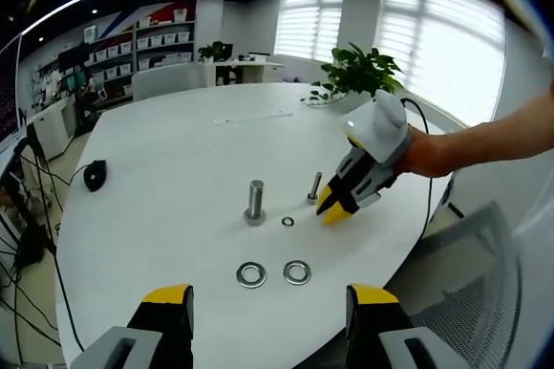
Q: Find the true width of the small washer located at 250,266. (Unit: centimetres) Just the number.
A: 3.6
